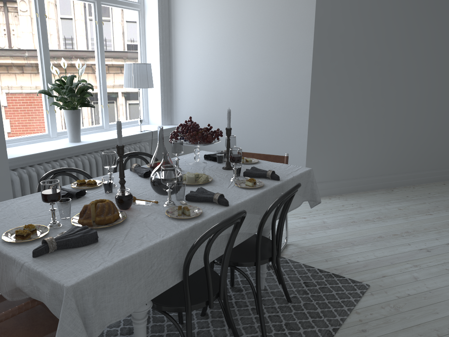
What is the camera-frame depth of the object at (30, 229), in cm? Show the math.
Edges: (23, 229), (36, 229)
True size across the line of sight: about 6.0 cm
Apparent size = 36 - 23 = 13 px
Focal length: about 390 px
Distance from the camera = focal length * true size / apparent size = 390 * 6.0 / 13 = 180.0 cm
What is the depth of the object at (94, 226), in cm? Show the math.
Edges: (71, 221), (126, 218)
True size across the line of sight: about 26.4 cm
Apparent size = sqrt((126 - 71)^2 + (221 - 218)^2) = 55 px
Distance from the camera = focal length * true size / apparent size = 390 * 26.4 / 55 = 187.2 cm
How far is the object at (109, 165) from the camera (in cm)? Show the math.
Edges: (112, 150), (113, 186)
True size across the line of sight: about 21.7 cm
Apparent size = sqrt((113 - 112)^2 + (186 - 150)^2) = 36 px
Distance from the camera = focal length * true size / apparent size = 390 * 21.7 / 36 = 235.1 cm
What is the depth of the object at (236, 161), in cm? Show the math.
Edges: (235, 146), (234, 182)
True size across the line of sight: about 22.7 cm
Apparent size = sqrt((235 - 234)^2 + (182 - 146)^2) = 36 px
Distance from the camera = focal length * true size / apparent size = 390 * 22.7 / 36 = 245.9 cm
